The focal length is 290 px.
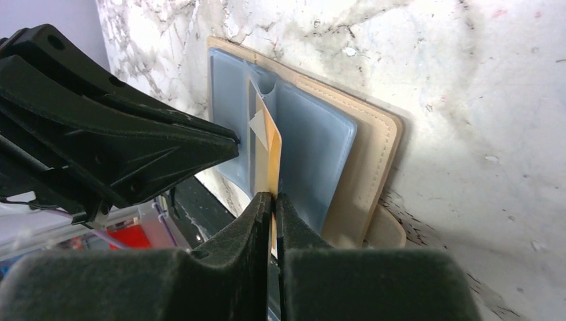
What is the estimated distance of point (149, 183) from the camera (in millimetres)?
187

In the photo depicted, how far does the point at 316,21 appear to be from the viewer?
0.428 ft

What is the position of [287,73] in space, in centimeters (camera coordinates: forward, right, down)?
(15.2, 0.1, -4.6)

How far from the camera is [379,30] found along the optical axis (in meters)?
0.108

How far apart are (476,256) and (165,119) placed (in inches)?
6.62

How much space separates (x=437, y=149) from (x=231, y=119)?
134 millimetres

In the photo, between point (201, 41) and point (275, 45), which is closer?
point (275, 45)

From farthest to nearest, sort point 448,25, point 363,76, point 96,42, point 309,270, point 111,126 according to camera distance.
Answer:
point 96,42
point 111,126
point 363,76
point 448,25
point 309,270

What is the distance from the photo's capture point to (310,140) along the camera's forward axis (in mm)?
141

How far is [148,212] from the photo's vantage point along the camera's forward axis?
643mm

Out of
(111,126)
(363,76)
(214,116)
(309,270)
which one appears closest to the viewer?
(309,270)

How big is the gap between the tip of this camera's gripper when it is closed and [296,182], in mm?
16

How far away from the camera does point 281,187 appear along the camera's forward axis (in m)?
0.167

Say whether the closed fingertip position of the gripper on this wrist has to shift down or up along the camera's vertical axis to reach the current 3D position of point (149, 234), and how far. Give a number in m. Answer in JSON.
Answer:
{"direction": "down", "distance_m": 0.156}

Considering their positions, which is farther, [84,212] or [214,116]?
[214,116]

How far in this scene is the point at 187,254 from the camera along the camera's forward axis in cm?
3.4

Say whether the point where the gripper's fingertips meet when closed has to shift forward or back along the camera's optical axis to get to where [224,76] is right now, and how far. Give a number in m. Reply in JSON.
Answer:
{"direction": "forward", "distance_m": 0.042}

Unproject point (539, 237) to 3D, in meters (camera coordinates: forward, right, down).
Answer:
(0.084, 0.075, 0.022)

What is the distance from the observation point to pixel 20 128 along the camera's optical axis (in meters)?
0.134

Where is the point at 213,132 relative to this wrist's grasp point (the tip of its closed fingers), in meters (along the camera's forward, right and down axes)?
(0.037, -0.041, -0.038)

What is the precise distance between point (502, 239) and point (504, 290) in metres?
0.018

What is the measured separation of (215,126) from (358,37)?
0.107 metres

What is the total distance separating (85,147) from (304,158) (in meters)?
0.117

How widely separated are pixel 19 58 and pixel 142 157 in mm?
70

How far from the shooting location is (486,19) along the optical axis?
81 millimetres

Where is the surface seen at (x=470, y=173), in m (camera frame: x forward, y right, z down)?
(0.095, 0.061, 0.004)
